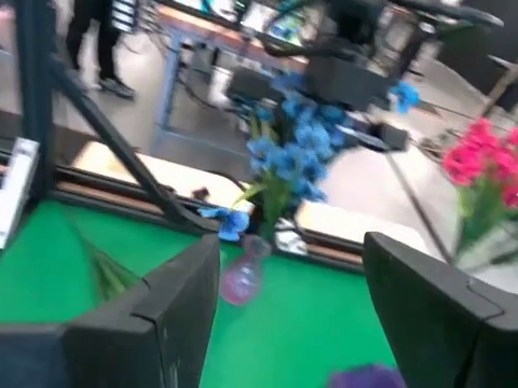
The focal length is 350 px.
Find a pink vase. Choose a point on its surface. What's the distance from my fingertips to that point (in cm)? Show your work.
Where the fingertips would meet: at (286, 251), depth ≈ 10.9 cm
Pink vase: at (243, 276), depth ≈ 47.8 cm
Ahead = object depth - fingertip depth = 47.8 - 10.9 = 36.9 cm
Right of the fingertips ≈ -2.3 cm
Down from the fingertips ≈ 9.8 cm
Distance = sqrt(ahead^2 + right^2 + down^2) = sqrt(36.9^2 + (-2.3)^2 + 9.8^2) = 38.2 cm
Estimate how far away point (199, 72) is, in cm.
293.2
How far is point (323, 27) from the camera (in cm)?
33.1
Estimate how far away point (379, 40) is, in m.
0.319
